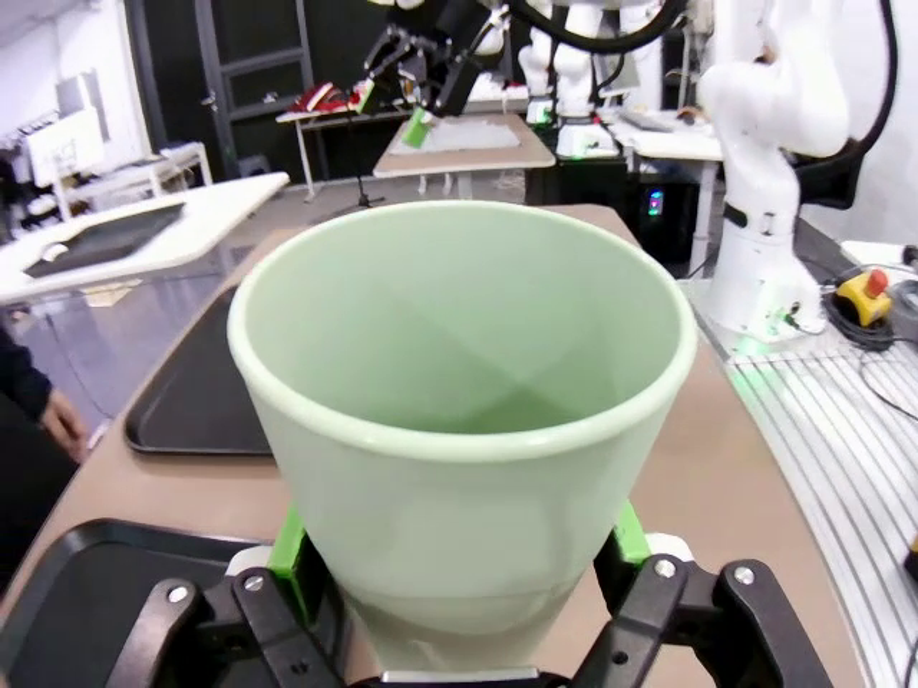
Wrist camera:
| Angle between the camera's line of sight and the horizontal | 32° |
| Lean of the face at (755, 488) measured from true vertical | 90° |
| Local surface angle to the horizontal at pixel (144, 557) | 3° |
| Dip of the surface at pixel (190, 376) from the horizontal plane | 3° |
